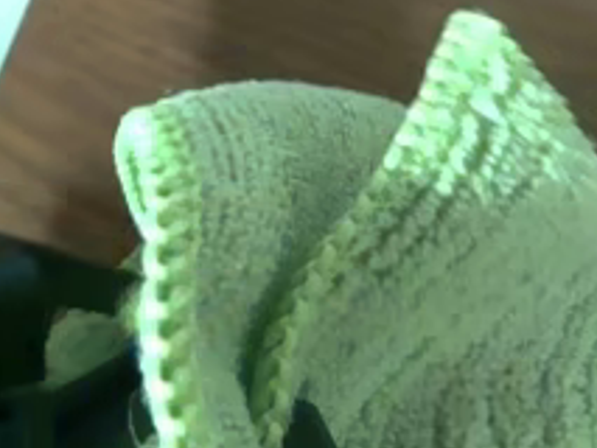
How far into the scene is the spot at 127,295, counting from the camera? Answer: Estimated at 17.5 cm.
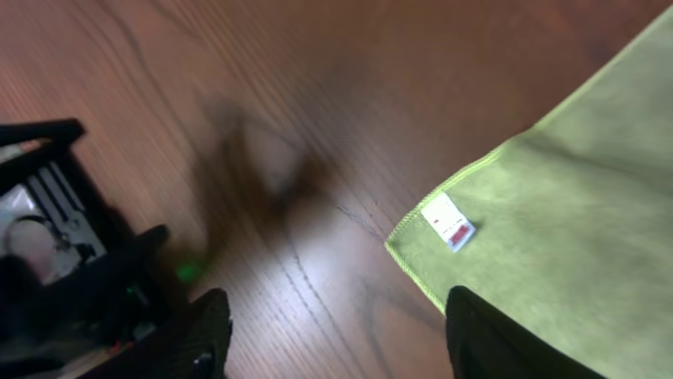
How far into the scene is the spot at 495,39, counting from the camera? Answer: Estimated at 22.9 cm.
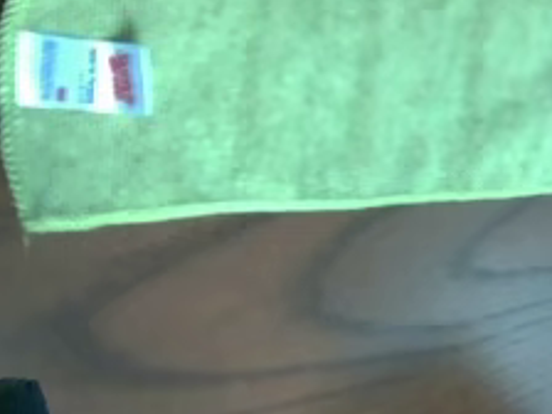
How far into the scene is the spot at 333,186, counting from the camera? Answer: Estimated at 32.1 cm.
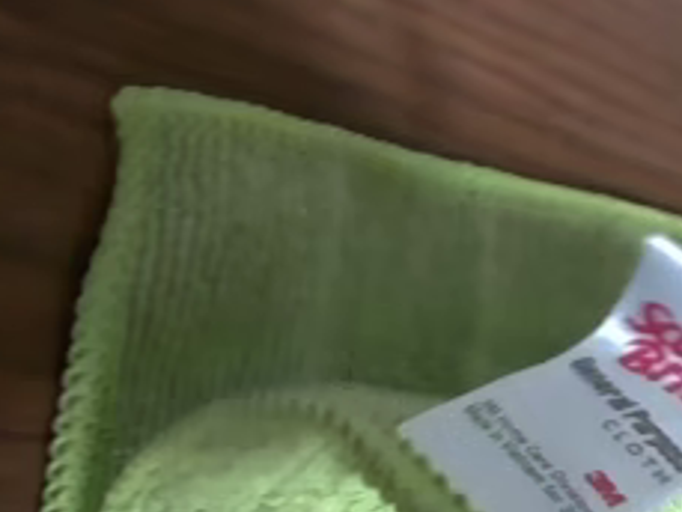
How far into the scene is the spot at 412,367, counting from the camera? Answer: Estimated at 16.2 cm.
